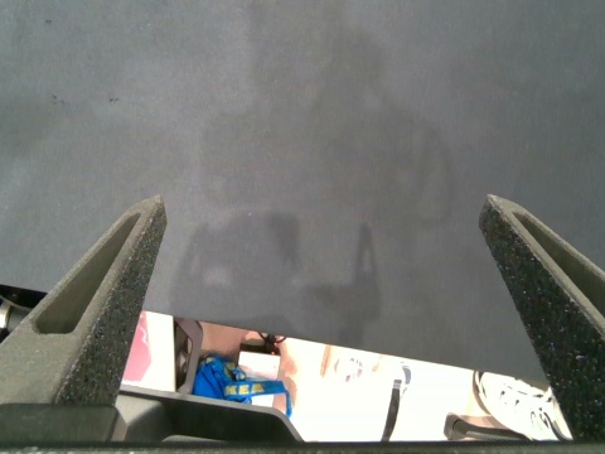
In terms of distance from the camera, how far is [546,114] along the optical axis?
0.281m

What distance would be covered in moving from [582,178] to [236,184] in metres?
0.236

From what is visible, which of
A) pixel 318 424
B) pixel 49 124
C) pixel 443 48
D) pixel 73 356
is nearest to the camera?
pixel 73 356

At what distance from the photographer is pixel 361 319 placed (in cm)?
27.1

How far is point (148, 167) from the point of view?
9.72 inches

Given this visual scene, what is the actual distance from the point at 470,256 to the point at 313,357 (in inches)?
31.62

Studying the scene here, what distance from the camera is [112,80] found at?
0.791ft

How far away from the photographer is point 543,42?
0.278 meters

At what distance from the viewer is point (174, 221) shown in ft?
0.824

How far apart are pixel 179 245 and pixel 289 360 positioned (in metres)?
0.826

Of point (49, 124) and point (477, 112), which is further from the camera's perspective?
point (477, 112)

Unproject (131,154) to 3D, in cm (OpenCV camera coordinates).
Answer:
(-10.4, -4.4, 24.5)

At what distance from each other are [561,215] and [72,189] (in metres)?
0.320

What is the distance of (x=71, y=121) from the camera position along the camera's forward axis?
0.784 feet

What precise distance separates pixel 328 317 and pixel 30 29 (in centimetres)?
25.1

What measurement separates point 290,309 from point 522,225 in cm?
17.8

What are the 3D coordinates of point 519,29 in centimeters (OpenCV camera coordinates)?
(14.4, -13.1, 27.6)

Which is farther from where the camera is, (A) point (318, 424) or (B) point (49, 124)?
(A) point (318, 424)

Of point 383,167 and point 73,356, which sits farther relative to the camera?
point 383,167

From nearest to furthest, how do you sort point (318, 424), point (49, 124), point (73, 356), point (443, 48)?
point (73, 356) → point (49, 124) → point (443, 48) → point (318, 424)

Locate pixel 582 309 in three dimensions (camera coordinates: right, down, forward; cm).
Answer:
(5.5, 1.6, 8.2)

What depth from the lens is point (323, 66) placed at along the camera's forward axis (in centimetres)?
25.9

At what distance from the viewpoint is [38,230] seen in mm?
240
